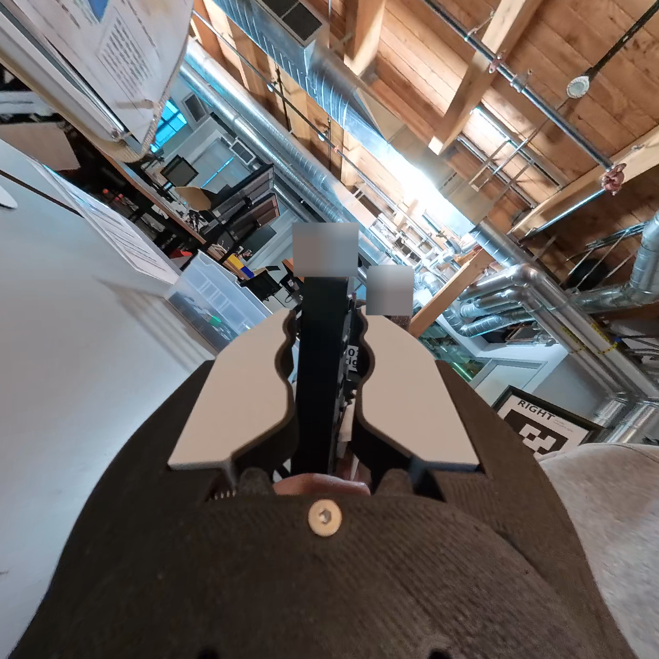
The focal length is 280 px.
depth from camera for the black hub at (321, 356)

135 mm

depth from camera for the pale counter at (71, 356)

208 mm

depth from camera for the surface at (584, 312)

2340 mm

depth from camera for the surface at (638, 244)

2442 mm

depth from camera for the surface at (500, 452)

65 mm

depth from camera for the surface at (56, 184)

492 mm

